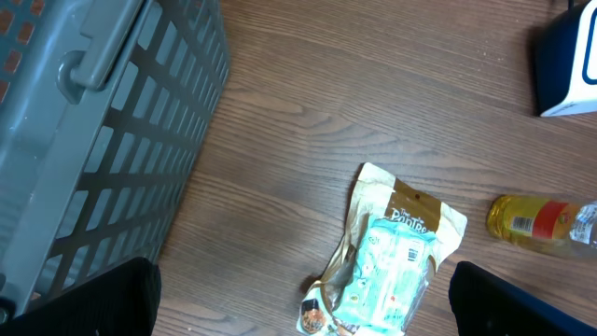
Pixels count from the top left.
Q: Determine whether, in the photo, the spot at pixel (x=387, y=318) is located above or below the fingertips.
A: In the photo, the spot at pixel (x=387, y=318) is below the fingertips.
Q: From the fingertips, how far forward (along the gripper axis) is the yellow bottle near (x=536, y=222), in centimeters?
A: That'd be 19.4 centimeters.
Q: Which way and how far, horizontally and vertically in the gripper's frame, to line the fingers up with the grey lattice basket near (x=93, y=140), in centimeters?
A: Move 9.5 centimeters left and 2.2 centimeters up.
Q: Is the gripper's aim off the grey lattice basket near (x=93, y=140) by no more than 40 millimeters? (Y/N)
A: N.
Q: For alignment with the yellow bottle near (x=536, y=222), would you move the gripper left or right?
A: For the yellow bottle near (x=536, y=222), it's right.
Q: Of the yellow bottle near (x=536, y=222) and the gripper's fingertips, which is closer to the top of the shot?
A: The yellow bottle near (x=536, y=222) is nearer the top of the shot than the gripper's fingertips.
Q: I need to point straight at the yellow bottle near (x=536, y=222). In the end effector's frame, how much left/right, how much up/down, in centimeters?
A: Move 25.6 centimeters right and 12.2 centimeters down.
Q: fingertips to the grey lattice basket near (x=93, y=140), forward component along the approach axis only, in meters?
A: Estimated 0.061 meters.
